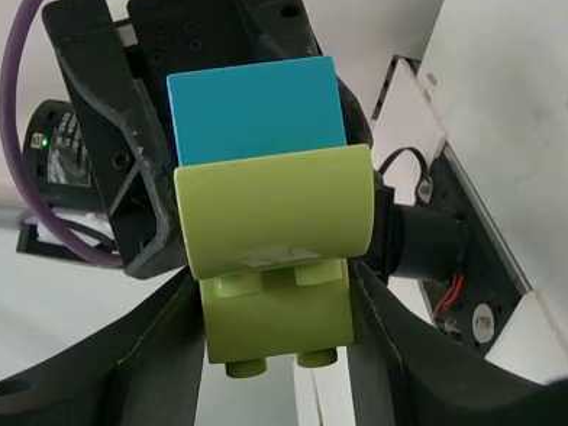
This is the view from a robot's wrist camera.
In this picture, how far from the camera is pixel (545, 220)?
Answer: 37.8 cm.
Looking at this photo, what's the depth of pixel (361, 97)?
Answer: 74.6 cm.
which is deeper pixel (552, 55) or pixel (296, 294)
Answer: Pixel (552, 55).
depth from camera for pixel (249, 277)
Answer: 12.4 cm.
